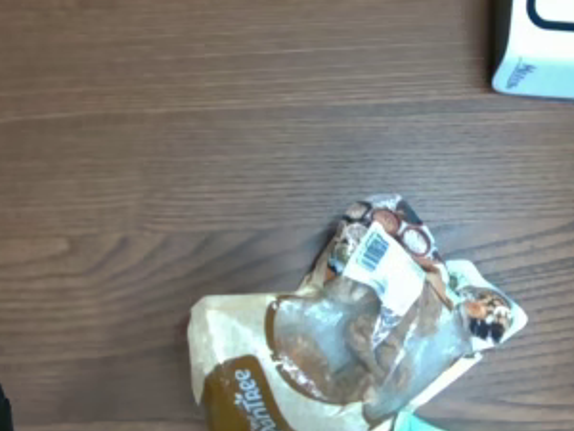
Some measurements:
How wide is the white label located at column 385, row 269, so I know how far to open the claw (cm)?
3.1
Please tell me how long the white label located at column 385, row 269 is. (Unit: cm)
4.9
